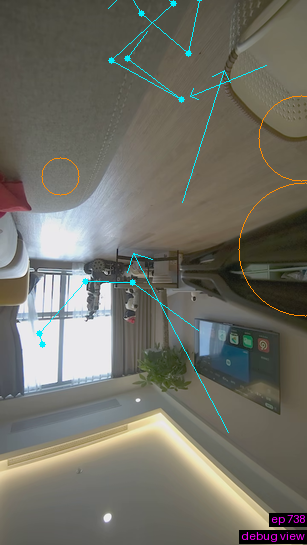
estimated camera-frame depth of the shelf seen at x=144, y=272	9.8 ft
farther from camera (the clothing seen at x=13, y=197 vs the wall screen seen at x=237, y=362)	The wall screen
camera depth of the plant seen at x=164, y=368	10.1 ft
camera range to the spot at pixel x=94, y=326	12.2 ft
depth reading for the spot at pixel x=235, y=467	7.6 ft
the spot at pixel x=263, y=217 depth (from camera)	4.5 ft
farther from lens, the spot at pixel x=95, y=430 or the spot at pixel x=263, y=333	The spot at pixel x=95, y=430
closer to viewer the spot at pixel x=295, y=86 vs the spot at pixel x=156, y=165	The spot at pixel x=295, y=86
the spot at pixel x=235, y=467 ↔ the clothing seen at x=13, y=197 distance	10.6 ft
